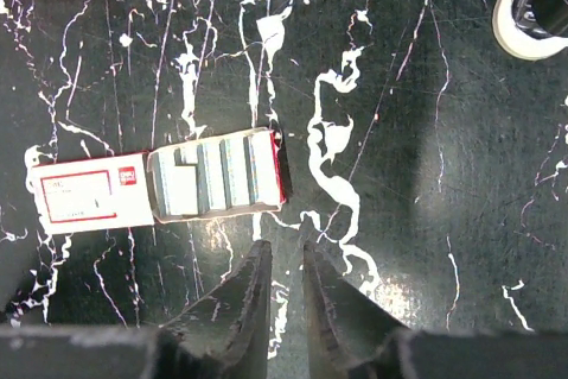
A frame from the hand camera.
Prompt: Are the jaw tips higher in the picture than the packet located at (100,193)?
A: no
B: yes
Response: A

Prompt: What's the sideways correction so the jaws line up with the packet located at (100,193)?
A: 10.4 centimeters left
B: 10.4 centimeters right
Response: A

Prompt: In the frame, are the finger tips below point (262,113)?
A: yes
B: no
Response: A

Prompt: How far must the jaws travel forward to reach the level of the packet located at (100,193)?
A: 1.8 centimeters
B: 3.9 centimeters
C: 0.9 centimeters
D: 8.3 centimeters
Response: D

